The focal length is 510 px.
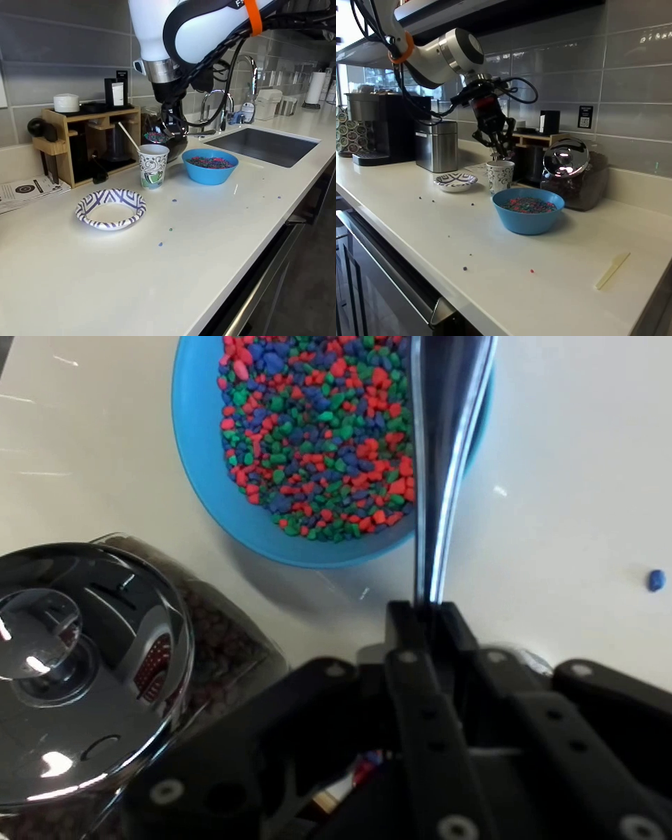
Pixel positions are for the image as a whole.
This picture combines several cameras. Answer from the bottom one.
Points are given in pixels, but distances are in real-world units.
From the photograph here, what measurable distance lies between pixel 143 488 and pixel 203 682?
0.648 feet

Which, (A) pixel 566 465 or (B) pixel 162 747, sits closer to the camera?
(B) pixel 162 747

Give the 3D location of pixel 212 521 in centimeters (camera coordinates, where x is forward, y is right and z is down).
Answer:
(37.0, -8.9, -4.8)

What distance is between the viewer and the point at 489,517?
297mm

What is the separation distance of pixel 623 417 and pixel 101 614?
280mm

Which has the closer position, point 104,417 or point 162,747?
point 162,747

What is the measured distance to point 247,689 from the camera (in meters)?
0.278

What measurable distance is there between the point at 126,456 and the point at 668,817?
403 millimetres

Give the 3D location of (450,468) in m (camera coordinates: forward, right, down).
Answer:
(0.136, 0.030, -0.031)

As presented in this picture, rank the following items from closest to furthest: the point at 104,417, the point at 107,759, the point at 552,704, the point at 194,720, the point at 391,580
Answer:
1. the point at 552,704
2. the point at 107,759
3. the point at 194,720
4. the point at 391,580
5. the point at 104,417

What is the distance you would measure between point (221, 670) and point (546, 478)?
0.670ft

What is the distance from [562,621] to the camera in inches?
11.43

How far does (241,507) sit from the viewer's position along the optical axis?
0.303 m

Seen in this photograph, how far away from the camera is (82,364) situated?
1.297 ft

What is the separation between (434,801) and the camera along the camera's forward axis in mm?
74

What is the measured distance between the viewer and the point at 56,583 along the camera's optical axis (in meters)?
0.246

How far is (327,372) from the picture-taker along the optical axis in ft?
0.934
